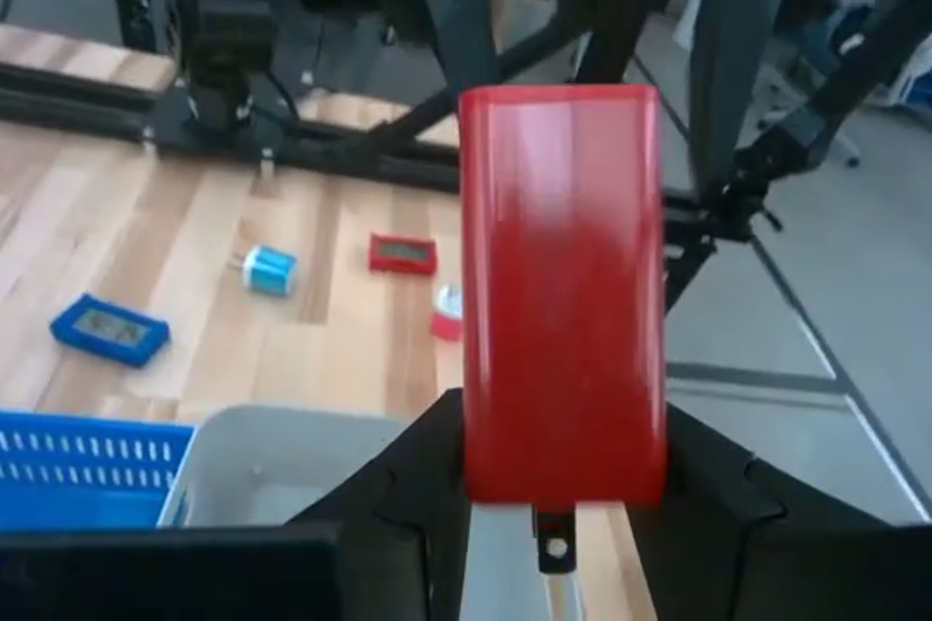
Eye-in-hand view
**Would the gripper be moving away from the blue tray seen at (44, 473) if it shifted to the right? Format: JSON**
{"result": true}

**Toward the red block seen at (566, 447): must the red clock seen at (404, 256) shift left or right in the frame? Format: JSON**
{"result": "right"}

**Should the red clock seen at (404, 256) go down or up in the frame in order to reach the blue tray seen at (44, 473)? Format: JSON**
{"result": "down"}

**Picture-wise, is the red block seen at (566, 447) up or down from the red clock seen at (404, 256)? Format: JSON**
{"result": "down"}

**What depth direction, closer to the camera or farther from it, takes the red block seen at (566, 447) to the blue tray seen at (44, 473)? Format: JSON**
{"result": "farther"}

